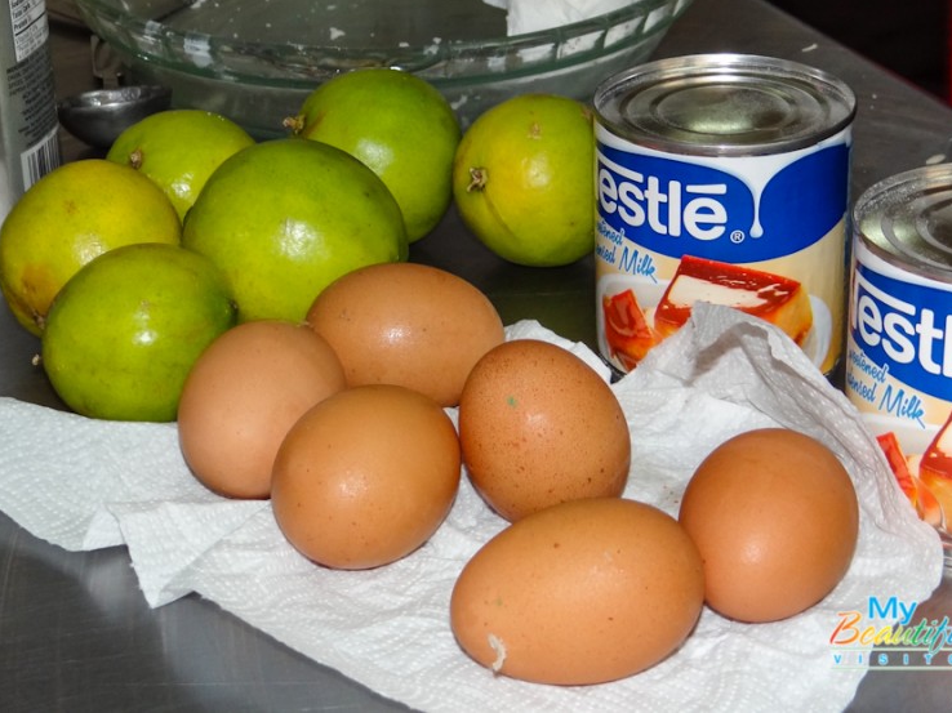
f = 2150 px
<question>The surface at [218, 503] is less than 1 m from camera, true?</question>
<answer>yes</answer>
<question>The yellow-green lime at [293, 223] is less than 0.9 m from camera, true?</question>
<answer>yes</answer>
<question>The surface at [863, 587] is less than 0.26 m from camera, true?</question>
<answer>no</answer>
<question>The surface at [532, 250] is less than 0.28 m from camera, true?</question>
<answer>no</answer>
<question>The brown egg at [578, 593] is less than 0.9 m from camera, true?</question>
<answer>yes</answer>
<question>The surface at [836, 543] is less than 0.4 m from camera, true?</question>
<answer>no</answer>
